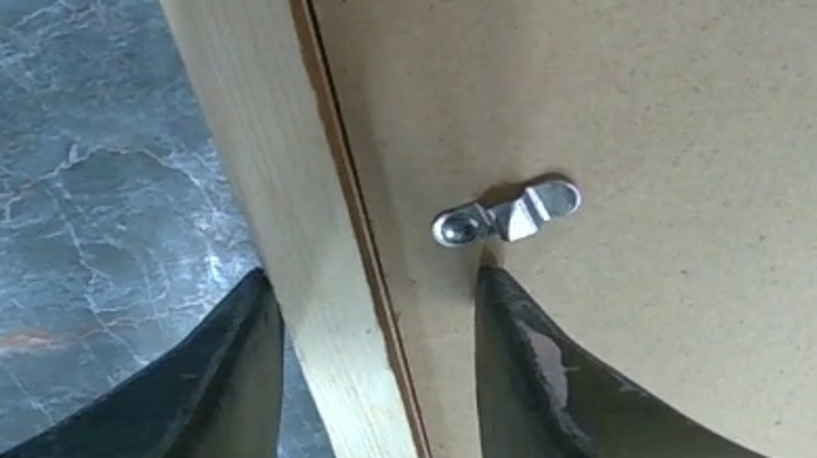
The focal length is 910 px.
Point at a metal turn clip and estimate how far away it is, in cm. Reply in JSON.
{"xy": [507, 213], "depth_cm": 13.8}
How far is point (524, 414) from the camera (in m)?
0.092
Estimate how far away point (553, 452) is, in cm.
7.6
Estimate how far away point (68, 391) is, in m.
0.185
